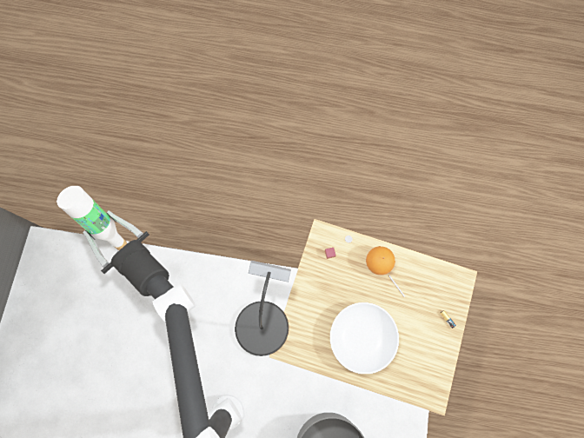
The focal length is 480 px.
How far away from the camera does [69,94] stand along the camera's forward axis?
6.753 feet

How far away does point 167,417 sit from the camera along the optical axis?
118.6 cm

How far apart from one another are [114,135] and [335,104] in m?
0.941

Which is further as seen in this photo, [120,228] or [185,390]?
[120,228]

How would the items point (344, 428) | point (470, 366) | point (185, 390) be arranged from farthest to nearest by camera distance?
point (470, 366)
point (344, 428)
point (185, 390)

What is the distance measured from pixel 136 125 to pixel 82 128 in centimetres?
21.9

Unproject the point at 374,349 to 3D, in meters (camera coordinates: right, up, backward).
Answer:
(0.214, -0.340, -1.227)

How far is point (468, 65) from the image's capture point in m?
2.129

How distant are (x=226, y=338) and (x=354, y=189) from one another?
958 millimetres

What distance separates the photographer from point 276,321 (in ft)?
4.032

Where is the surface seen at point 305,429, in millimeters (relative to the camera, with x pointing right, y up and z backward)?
(32, -485, -1094)

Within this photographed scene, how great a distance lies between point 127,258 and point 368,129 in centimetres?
129.6

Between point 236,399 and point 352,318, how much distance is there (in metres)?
0.352

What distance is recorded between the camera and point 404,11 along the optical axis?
7.197ft

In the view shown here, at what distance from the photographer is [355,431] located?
1.178 m

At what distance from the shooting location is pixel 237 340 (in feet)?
4.000

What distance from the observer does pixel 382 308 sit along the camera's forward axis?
3.987ft

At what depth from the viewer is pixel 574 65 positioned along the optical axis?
2.140 metres

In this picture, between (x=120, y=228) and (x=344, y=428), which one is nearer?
(x=344, y=428)

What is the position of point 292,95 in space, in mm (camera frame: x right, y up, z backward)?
(3, 540, -2076)

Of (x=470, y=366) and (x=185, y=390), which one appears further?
(x=470, y=366)

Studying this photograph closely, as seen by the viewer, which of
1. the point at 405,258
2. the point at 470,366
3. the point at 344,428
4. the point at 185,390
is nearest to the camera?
the point at 185,390

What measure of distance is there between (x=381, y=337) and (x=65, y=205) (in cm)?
81.9
